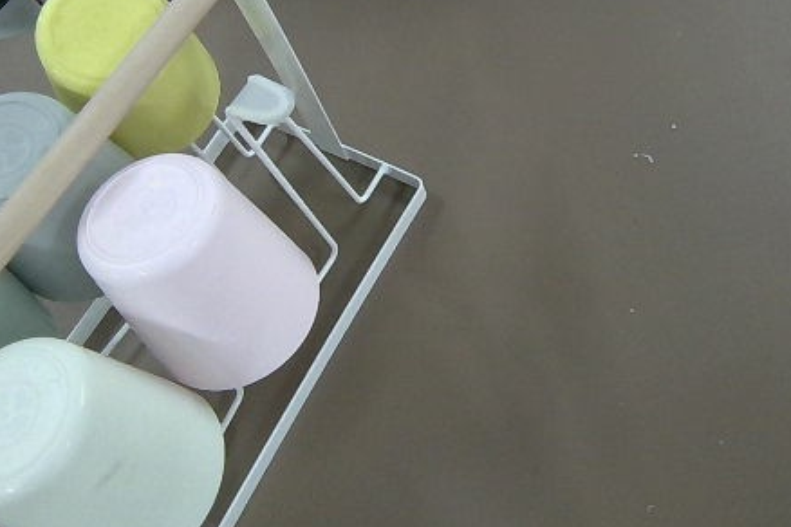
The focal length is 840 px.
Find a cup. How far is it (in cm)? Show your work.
Position in the image: (210, 284)
Endpoints: (106, 182), (285, 360)
Apparent size = sqrt((285 - 106)^2 + (360 - 182)^2) = 252 px
Real size: about 10.0 cm
Distance from the camera = focal length * real size / apparent size = 840 * 10.0 / 252 = 33.3 cm
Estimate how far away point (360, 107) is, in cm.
51.1
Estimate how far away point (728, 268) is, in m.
0.44
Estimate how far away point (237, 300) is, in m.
0.32
